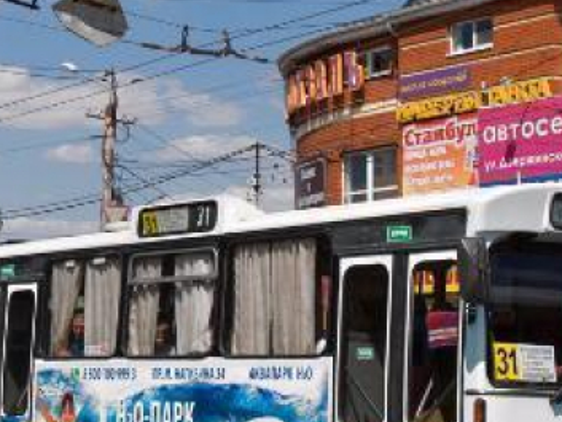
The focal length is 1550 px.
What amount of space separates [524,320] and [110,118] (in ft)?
94.9

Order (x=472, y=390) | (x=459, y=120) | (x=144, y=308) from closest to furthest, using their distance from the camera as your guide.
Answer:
1. (x=472, y=390)
2. (x=144, y=308)
3. (x=459, y=120)

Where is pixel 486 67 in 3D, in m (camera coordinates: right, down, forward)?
(5.66, -3.95, 42.67)

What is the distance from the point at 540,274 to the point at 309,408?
2180mm

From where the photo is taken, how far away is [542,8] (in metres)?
41.2

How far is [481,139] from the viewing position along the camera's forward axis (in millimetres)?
39287

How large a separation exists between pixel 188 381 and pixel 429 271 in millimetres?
3033

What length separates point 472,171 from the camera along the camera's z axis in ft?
131

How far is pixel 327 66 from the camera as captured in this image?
48.7 m

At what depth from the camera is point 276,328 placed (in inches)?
498

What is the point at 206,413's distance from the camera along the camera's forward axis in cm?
1323

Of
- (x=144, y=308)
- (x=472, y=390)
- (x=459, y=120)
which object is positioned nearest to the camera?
(x=472, y=390)

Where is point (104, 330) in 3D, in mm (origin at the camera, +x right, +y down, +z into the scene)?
(-1680, 1135, 14733)

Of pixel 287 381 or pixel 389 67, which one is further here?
pixel 389 67

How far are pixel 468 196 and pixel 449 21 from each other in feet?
110

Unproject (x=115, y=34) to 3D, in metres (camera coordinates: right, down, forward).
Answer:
(-2.11, -2.25, 19.78)

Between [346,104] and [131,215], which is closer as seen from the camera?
[131,215]

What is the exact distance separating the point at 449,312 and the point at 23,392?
6.15 meters

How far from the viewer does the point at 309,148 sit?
163 ft

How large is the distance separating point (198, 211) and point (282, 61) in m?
38.7

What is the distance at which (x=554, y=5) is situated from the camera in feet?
134

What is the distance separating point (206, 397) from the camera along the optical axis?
1326 centimetres

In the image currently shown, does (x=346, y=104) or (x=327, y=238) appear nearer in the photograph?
(x=327, y=238)
